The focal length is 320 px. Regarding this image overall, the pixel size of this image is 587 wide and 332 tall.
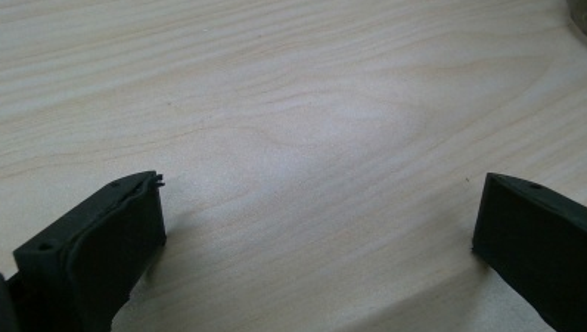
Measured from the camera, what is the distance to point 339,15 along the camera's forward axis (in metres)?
0.140

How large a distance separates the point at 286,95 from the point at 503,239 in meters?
0.081

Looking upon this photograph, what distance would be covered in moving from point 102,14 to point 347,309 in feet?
0.510

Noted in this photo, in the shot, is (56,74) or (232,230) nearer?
(232,230)

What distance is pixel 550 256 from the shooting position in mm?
64

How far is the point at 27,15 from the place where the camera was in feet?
0.456

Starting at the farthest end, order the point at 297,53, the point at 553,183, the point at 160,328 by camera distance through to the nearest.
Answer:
1. the point at 297,53
2. the point at 553,183
3. the point at 160,328

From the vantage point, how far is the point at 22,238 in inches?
3.69

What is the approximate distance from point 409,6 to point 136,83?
121 millimetres

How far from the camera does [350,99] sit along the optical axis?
119 millimetres

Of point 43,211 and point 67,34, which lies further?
point 67,34

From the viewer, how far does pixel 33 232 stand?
0.095m

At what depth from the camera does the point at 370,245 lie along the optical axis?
0.094m

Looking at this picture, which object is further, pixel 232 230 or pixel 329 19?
pixel 329 19

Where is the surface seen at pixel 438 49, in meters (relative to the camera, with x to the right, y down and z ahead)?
(0.060, -0.048, 0.131)

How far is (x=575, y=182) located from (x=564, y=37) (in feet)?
0.232

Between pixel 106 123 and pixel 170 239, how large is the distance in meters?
0.052

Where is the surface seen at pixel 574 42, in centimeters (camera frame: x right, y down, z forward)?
(11.7, -5.2, 13.5)

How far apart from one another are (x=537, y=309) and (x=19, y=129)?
0.162 meters

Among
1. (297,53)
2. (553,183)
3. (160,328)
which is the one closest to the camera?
(160,328)

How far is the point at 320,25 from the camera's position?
13.7 cm

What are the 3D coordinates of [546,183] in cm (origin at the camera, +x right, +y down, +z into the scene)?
(8.2, 0.6, 10.4)

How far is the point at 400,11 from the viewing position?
0.142m
